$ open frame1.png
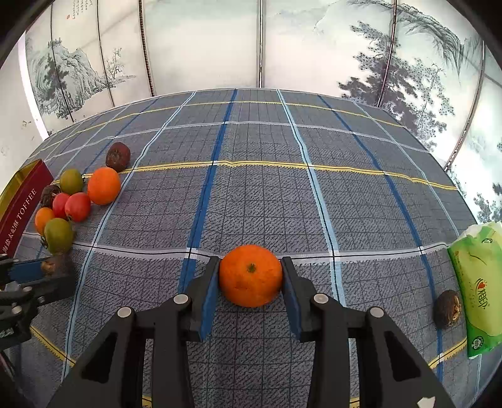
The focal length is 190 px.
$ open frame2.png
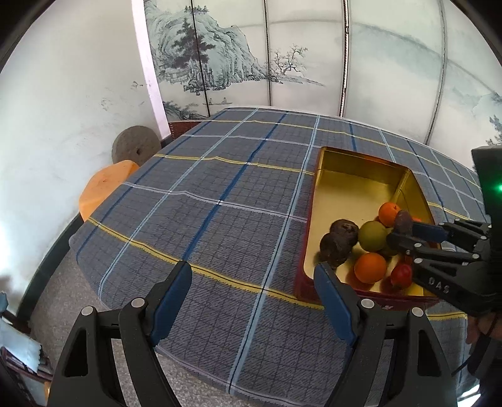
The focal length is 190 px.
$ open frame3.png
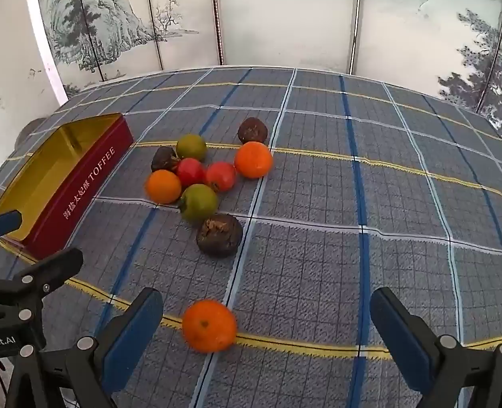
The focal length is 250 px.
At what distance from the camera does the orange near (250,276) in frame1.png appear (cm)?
I'd say 9.6 cm.

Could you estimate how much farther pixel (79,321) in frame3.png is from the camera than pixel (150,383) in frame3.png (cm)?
Close to 3.1 cm.

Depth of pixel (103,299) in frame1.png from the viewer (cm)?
About 10.4 cm from the camera.

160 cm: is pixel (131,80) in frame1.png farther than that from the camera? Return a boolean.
False

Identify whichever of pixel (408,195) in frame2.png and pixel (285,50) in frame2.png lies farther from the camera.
I think pixel (285,50) in frame2.png.

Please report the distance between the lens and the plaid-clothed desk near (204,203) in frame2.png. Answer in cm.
About 28.5 cm.

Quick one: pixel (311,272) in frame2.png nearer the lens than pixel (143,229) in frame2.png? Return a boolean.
True

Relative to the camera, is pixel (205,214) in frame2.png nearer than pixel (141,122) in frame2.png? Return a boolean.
True

